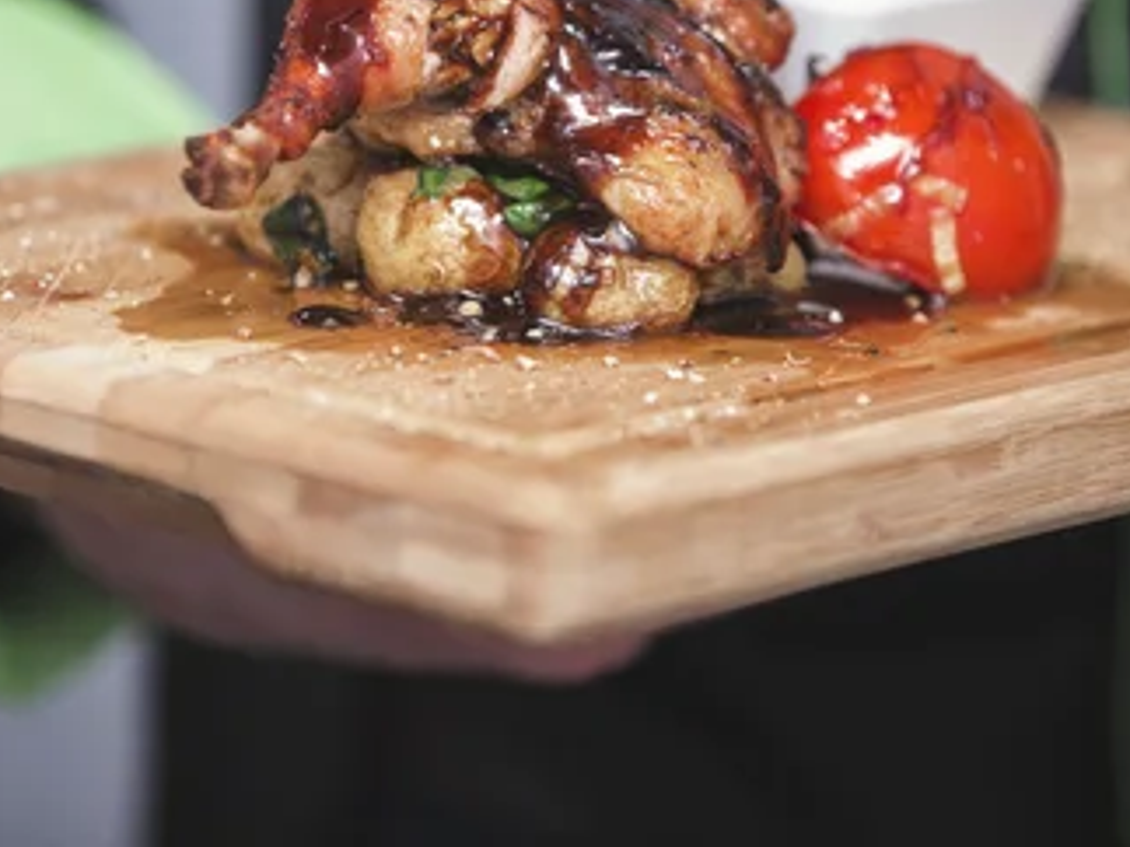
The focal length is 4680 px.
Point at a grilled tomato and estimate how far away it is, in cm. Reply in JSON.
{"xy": [928, 173], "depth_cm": 87.2}
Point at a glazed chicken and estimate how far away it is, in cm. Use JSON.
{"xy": [523, 96], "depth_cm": 83.3}
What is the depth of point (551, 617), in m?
0.728
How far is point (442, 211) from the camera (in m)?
0.833
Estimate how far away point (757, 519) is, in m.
0.754
